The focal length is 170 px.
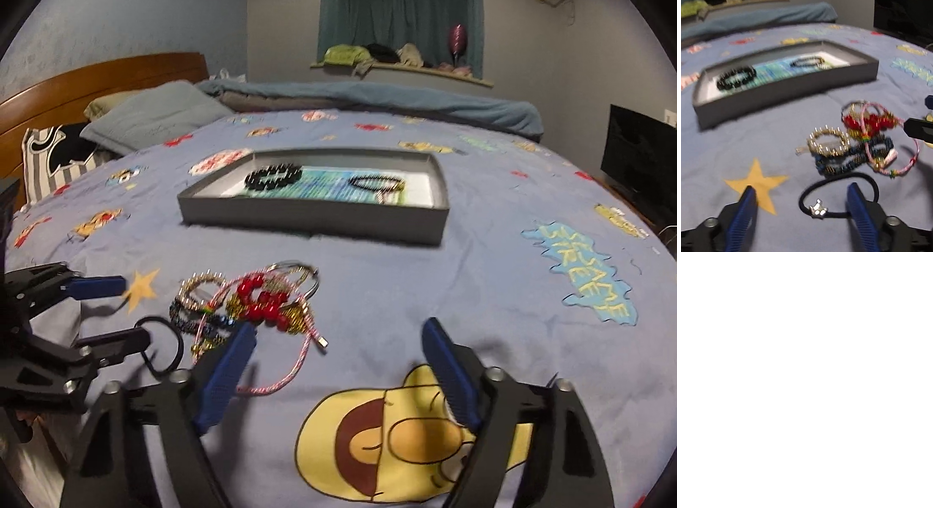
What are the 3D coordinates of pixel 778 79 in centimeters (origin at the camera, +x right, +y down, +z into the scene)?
(-3.5, -5.9, 20.9)

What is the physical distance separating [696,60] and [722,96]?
506 millimetres

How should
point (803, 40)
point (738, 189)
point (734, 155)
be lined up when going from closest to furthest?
point (738, 189)
point (734, 155)
point (803, 40)

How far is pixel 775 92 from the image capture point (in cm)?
21.7

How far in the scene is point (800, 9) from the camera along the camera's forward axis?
110.0 cm

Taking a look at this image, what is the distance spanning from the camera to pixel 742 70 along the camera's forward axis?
0.333 meters

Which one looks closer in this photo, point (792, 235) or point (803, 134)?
point (792, 235)

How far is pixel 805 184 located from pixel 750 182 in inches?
1.78

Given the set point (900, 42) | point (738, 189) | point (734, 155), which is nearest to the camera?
point (738, 189)

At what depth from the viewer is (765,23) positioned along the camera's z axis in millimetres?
1034

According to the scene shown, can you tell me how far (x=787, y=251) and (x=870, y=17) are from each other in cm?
214.8

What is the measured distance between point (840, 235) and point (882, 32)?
192.1 cm

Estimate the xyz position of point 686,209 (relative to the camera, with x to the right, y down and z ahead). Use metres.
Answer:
(-0.100, 0.066, 0.105)

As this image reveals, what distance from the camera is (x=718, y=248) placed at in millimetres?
52

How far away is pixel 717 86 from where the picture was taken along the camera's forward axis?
0.282 m

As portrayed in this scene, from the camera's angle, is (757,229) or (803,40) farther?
(803,40)

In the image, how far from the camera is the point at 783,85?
216 millimetres

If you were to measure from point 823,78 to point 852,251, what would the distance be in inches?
8.31

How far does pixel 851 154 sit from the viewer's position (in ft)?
0.501

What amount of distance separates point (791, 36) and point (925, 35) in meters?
1.204

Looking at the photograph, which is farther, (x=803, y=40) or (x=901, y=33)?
(x=901, y=33)

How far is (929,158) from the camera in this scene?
0.146m

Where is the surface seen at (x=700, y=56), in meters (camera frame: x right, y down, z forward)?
(-0.436, -0.302, 0.577)
